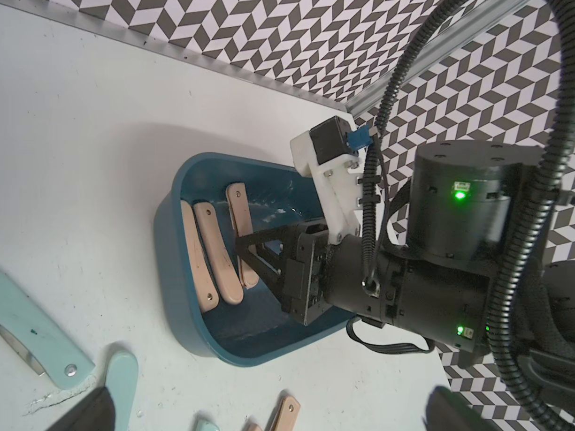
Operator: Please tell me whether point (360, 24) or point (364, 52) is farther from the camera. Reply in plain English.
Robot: Of point (360, 24) and point (364, 52), the one with the larger depth is point (364, 52).
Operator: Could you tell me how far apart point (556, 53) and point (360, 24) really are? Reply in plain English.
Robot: The estimated distance from point (360, 24) to point (556, 53) is 333 millimeters.
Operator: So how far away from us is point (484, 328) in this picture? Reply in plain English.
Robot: In this image, the depth of point (484, 328) is roughly 198 millimeters.
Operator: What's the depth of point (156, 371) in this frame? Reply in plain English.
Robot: The distance between the lens and point (156, 371) is 241 millimeters.
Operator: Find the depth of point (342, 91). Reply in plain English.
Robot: In camera coordinates, point (342, 91) has a depth of 688 millimeters.
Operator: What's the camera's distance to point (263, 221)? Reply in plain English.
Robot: Point (263, 221) is at a depth of 394 millimeters.
